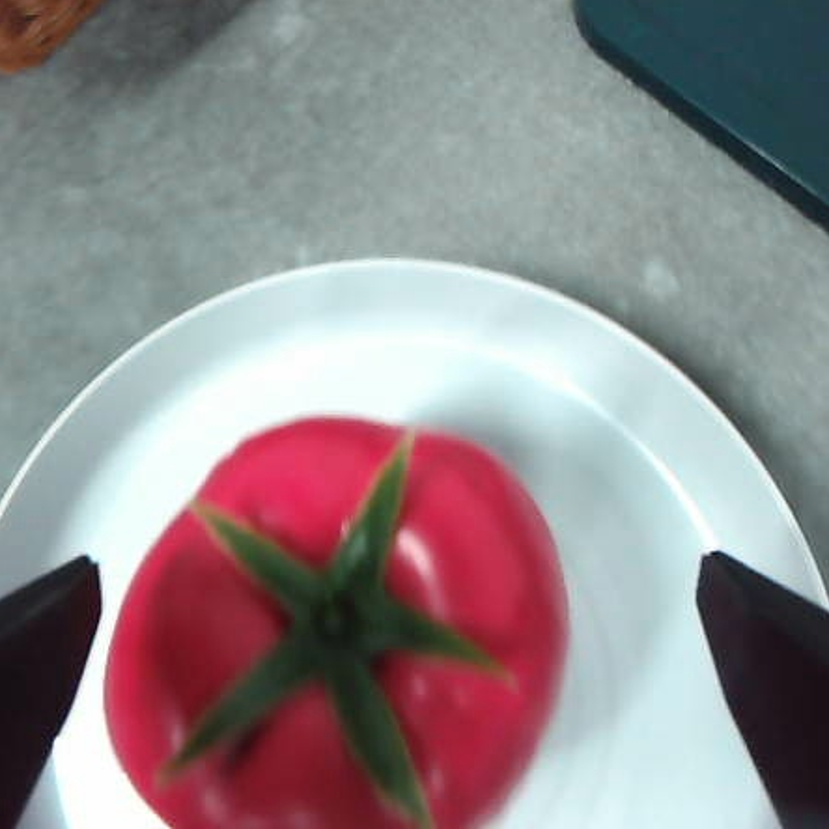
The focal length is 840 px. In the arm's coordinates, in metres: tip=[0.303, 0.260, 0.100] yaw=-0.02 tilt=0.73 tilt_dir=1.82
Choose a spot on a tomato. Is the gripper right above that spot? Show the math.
Tomato: pixel (340, 635)
Where the gripper would land: (420, 587)
Error right in the picture ≈ -0.012 m
Error up in the picture ≈ -0.007 m
Picture right, in the arm's axes = (cos(yaw), sin(yaw)) = (cos(-0.02), sin(-0.02)) = (1.000, -0.020)
Picture up, in the arm's axes = (-sin(yaw), cos(yaw)) = (0.020, 1.000)
Move = error right × picture right + error up × picture up = -0.012 × (1.000, -0.020) + (-0.007) × (0.020, 1.000) = (-0.012, -0.007) m
Target = tip + move = (0.303, 0.260) + (-0.012, -0.007) = (0.291, 0.253) m
Distance to move = √((-0.012)² + (-0.007)²) = 0.014 m
Lined up (within 0.02 m)? 0.014 < 0.02, so yes
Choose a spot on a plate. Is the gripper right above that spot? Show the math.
Plate: pixel (592, 417)
Where the gripper would land: (420, 587)
Error right in the picture ≈ 0.029 m
Error up in the picture ≈ 0.042 m
Picture right, in the arm's axes = (cos(yaw), sin(yaw)) = (cos(-0.02), sin(-0.02)) = (1.000, -0.020)
Picture up, in the arm's axes = (-sin(yaw), cos(yaw)) = (0.020, 1.000)
Move = error right × picture right + error up × picture up = 0.029 × (1.000, -0.020) + 0.042 × (0.020, 1.000) = (0.030, 0.041) m
Target = tip + move = (0.303, 0.260) + (0.030, 0.041) = (0.333, 0.301) m
Distance to move = √(0.030² + 0.041²) = 0.051 m
Lined up (within 0.02 m)? 0.051 ≥ 0.02, so no
